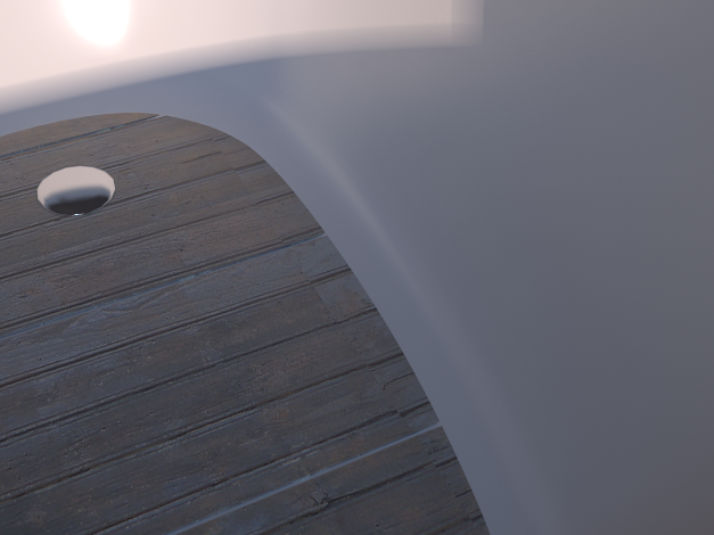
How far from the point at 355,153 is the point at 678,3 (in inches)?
25.7

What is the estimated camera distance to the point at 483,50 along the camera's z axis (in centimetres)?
133

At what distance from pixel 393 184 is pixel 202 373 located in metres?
0.41

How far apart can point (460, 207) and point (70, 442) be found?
1.99 ft

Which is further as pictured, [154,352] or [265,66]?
[265,66]

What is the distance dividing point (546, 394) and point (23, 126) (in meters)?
1.02

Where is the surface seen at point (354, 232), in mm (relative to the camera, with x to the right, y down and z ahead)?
(-4, -53, 1564)

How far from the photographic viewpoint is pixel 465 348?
4.50ft

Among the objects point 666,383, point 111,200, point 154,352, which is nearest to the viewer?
point 666,383

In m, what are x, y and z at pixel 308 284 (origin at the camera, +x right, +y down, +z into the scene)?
(-0.07, 0.02, 1.50)

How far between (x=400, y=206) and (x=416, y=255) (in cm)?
8

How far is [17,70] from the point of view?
5.72ft

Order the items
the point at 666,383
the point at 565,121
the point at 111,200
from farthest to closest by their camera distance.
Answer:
the point at 111,200, the point at 565,121, the point at 666,383

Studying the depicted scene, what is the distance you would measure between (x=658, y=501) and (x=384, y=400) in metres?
0.42

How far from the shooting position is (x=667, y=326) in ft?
3.49

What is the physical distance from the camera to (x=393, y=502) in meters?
1.24

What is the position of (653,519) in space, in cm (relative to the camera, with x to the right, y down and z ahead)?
(31, 27, 106)

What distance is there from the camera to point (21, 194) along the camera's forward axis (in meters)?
1.61

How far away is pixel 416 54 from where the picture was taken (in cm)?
146

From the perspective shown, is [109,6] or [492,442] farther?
[109,6]

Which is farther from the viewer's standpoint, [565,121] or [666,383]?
[565,121]

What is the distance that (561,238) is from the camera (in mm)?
1222

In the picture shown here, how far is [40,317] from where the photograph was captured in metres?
1.43
